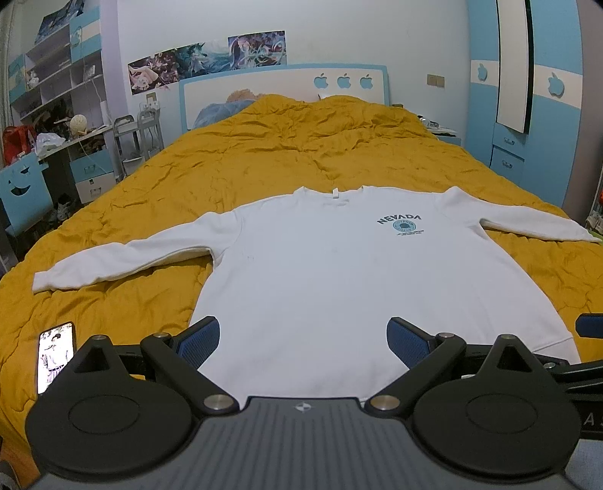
is the spot at pixel (306, 140) closer than 9 ft to the camera
yes
Between the spot at pixel (291, 34) and the spot at pixel (476, 149), how much farther out is the latter (feet)?
1.0
How far from the camera would you say the spot at pixel (460, 162) is (feet)?
3.1
Quick check: how far is the spot at pixel (306, 140) from the spot at pixel (435, 78) (feet)?
4.8
Depth-wise, which is further back, the spot at pixel (435, 78) or the spot at pixel (221, 129)?
spot at pixel (435, 78)
In this picture, how far from the camera is the spot at pixel (446, 126) (feet)?
6.8
Could you work out the distance between the spot at pixel (476, 149) and the spot at pixel (460, 162) (feet)?
4.7
